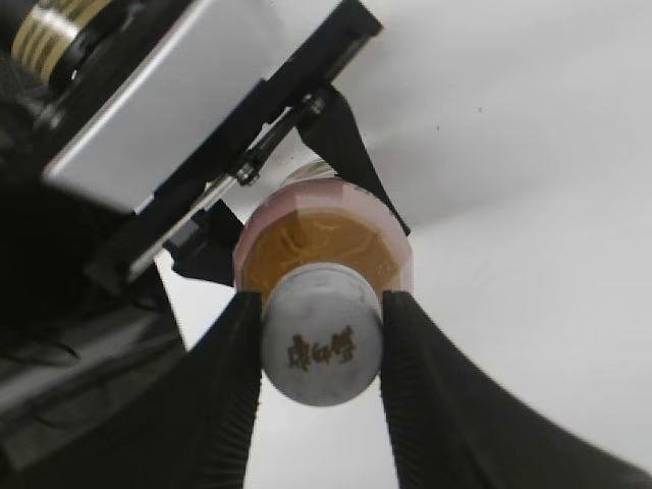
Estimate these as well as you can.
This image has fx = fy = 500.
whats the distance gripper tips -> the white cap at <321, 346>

My estimate: 1.4 centimetres.

